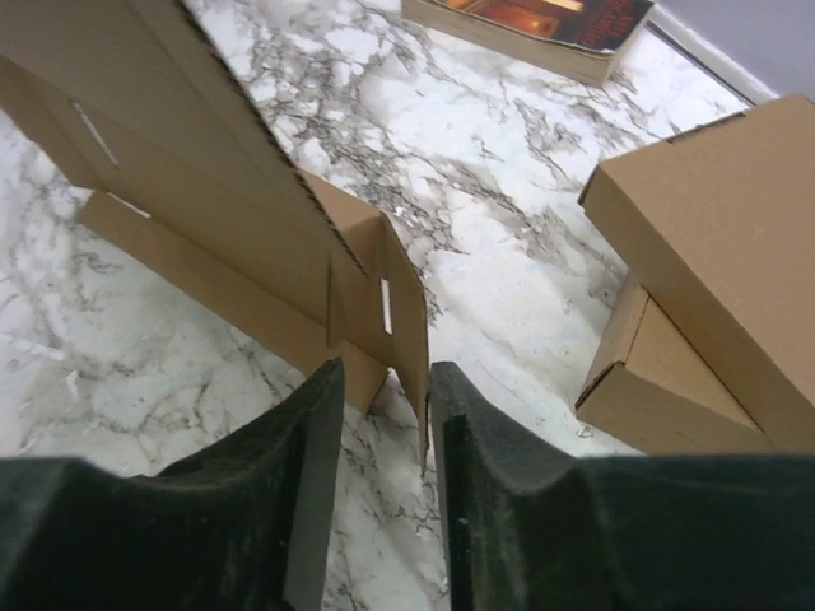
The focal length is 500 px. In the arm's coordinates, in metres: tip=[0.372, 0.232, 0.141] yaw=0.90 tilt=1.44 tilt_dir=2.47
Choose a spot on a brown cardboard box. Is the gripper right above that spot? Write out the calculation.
Brown cardboard box: at (652, 393)
Going straight down, the gripper lands at: (391, 475)
Offset right in the image ≈ 0.117 m
Offset up in the image ≈ 0.020 m
Image right, in the arm's axes = (cos(yaw), sin(yaw)) = (cos(0.90), sin(0.90)) = (0.622, 0.783)
Image up, in the arm's axes = (-sin(yaw), cos(yaw)) = (-0.783, 0.622)
Move = offset right · image right + offset up · image up = 0.117 · (0.622, 0.783) + 0.020 · (-0.783, 0.622) = (0.057, 0.104) m
Goal = tip + move = (0.372, 0.232) + (0.057, 0.104) = (0.429, 0.336) m
Distance to move = √(0.057² + 0.104²) = 0.119 m
Lined up (within 0.02 m)? 0.119 ≥ 0.02, so no
